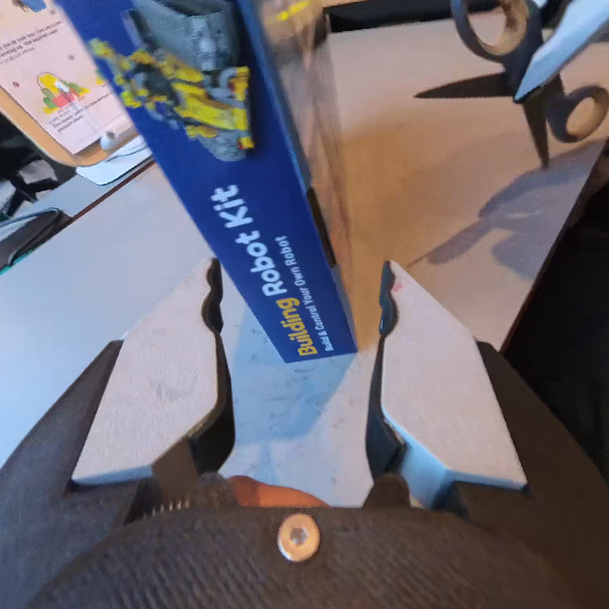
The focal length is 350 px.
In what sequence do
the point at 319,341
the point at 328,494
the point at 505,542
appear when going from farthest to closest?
the point at 319,341 → the point at 328,494 → the point at 505,542

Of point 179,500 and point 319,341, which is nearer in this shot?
point 179,500

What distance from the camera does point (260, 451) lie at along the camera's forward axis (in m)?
0.228

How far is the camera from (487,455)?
0.065 m

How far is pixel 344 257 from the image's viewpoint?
0.251 m

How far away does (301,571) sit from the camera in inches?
1.87

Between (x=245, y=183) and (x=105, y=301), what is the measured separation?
29.9cm

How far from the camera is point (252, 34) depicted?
0.358 feet

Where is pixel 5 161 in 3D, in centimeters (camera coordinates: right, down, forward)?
(-159.1, -75.9, 182.3)

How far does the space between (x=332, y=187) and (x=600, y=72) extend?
397 mm

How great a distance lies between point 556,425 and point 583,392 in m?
0.291

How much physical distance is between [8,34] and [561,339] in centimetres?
74.1

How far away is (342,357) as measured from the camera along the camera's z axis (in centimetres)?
25.4

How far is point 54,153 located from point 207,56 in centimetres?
48.8

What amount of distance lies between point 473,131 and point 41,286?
1.787ft

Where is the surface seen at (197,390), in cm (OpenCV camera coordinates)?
(-2.4, 1.9, 7.7)

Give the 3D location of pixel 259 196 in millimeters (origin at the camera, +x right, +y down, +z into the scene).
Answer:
(-20, -48, 154)

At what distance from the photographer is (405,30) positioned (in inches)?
25.90

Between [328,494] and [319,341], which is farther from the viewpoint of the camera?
[319,341]

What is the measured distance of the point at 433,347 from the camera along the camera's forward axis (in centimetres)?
8.9

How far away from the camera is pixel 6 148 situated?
68.70 inches

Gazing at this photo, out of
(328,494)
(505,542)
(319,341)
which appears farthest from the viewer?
(319,341)

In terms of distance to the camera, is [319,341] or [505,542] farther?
[319,341]
